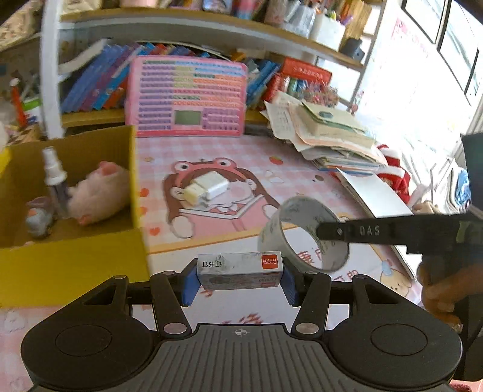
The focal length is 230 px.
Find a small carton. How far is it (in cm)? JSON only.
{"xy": [255, 270], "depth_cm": 11.7}
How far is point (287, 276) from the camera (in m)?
0.11
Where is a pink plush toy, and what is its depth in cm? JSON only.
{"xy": [101, 195], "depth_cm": 26.3}
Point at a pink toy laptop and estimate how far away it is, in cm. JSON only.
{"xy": [177, 96], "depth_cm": 50.6}
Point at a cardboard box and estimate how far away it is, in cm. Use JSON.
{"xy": [52, 271], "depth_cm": 14.9}
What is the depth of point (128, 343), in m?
0.05
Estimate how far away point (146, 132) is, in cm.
50.8
